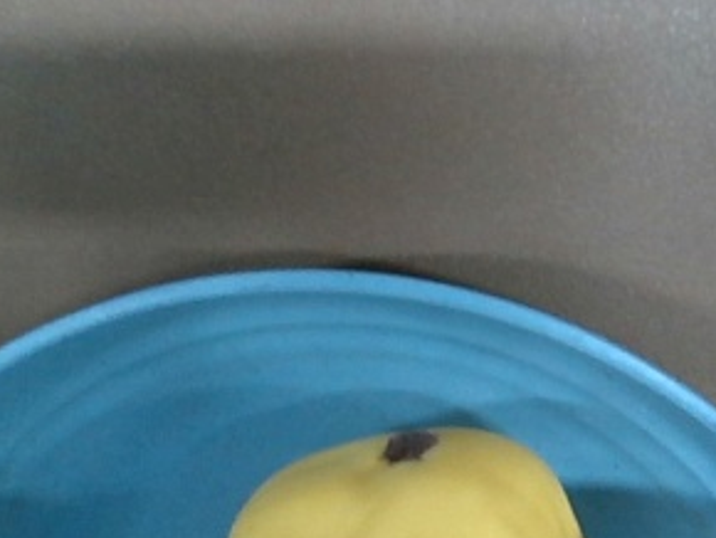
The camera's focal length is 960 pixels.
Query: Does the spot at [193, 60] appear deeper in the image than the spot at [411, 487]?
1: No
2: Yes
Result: 2
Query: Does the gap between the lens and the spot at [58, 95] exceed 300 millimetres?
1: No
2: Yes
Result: 1
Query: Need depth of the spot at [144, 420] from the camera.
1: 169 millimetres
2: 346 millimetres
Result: 1
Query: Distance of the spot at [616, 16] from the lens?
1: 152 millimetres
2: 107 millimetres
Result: 1
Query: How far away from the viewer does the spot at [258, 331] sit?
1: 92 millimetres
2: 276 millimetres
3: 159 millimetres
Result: 3
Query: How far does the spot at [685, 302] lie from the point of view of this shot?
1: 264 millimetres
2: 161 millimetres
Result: 2
